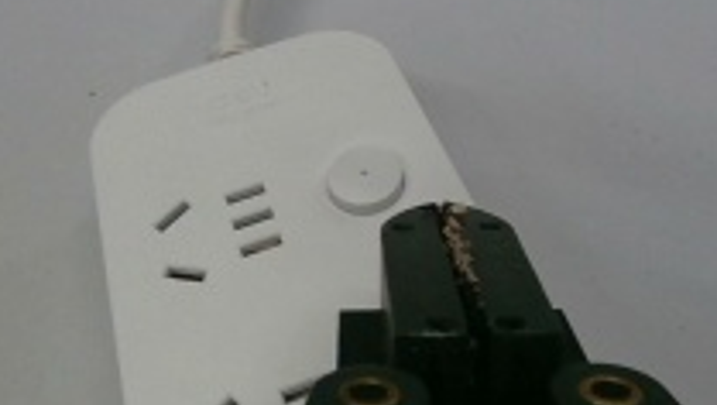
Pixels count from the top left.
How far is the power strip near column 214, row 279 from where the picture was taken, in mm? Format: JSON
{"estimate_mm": 133}
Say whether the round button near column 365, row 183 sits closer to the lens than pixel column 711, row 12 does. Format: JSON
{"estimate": true}
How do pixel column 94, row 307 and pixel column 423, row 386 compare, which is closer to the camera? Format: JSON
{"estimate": "pixel column 423, row 386"}
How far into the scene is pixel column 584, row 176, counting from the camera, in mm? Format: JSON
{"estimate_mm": 173}
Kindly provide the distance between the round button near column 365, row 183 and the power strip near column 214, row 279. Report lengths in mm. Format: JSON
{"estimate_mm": 32}
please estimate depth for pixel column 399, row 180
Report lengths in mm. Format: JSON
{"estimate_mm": 138}
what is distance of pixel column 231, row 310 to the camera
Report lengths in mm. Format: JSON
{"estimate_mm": 129}
